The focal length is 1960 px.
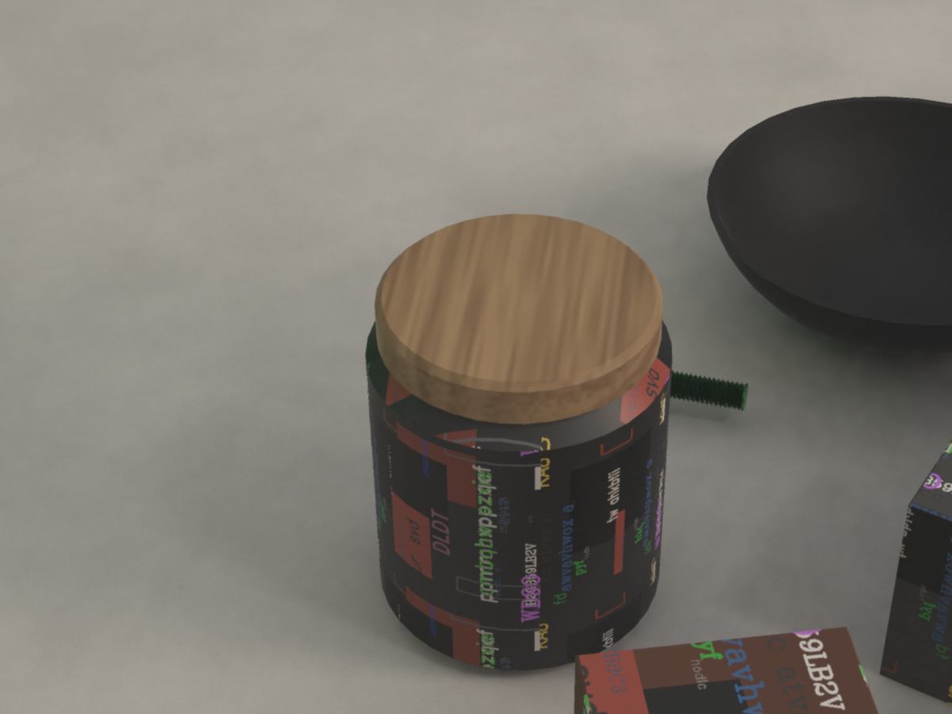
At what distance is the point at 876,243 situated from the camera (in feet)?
2.453

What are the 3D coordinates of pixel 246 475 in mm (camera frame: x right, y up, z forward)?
(-77, -40, 659)

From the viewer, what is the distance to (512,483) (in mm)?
534

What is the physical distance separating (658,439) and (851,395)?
15.2cm

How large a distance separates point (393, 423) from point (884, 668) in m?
0.167

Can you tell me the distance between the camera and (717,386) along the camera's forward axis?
666mm

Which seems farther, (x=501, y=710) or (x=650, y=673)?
(x=501, y=710)

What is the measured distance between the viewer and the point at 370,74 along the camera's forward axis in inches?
33.72

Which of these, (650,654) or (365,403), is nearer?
(650,654)

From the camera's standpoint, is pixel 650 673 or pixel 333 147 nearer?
pixel 650 673

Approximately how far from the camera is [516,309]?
0.542 m

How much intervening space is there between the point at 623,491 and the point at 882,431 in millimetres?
155

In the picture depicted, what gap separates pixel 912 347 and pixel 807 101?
19.7cm

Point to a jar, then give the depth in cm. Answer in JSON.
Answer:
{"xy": [519, 439], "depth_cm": 52.7}

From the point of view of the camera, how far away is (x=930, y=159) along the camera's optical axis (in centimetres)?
75.9

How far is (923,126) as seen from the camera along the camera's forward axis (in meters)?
0.758

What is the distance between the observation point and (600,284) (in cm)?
55.0

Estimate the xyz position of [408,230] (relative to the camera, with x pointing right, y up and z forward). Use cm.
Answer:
(-2.6, 5.0, 76.6)
